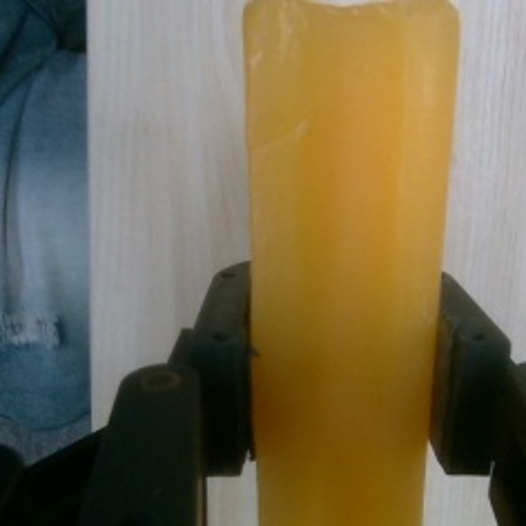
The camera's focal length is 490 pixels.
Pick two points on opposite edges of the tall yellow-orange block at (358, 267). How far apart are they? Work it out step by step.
Physical size ≈ 2.9 cm
Endpoints: (252, 267), (440, 267)
Size in the image = 440 - 252 = 188 px
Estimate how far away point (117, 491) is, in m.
0.05
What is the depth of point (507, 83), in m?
0.16
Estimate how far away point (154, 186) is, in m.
0.17
